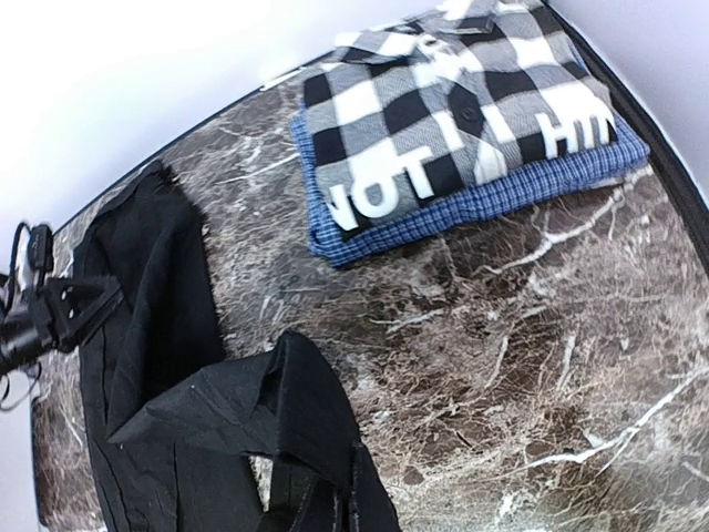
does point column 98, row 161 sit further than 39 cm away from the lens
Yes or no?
Yes
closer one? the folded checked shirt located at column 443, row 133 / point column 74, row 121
folded checked shirt located at column 443, row 133
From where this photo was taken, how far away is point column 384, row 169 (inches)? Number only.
10.9
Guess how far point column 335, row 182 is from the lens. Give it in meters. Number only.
0.294
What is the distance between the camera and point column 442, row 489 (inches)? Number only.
9.9
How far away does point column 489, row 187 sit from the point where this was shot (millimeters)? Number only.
275
